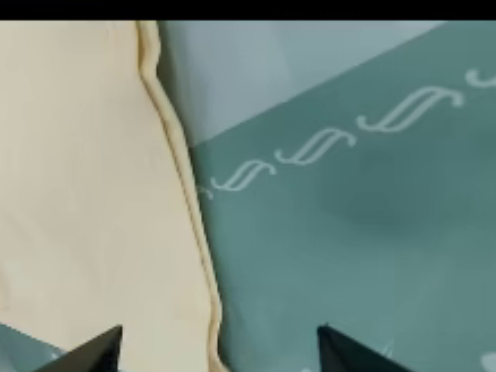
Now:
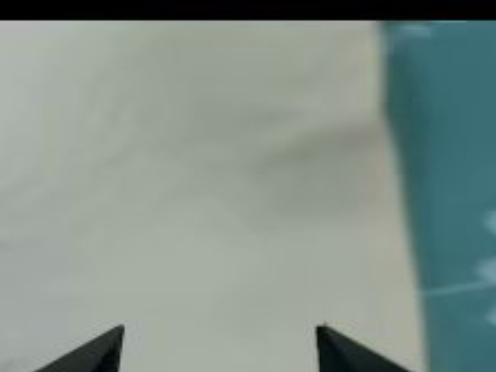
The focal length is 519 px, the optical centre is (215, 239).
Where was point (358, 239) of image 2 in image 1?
hidden
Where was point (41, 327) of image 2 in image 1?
out of view
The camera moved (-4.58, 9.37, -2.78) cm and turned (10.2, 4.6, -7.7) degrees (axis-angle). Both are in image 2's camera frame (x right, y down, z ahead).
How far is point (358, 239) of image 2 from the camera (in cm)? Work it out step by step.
In image 1: hidden, so can't triangulate
Depth ≈ 25.0 cm
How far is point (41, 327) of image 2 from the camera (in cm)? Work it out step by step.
In image 1: out of view, so can't triangulate
Depth ≈ 41.6 cm
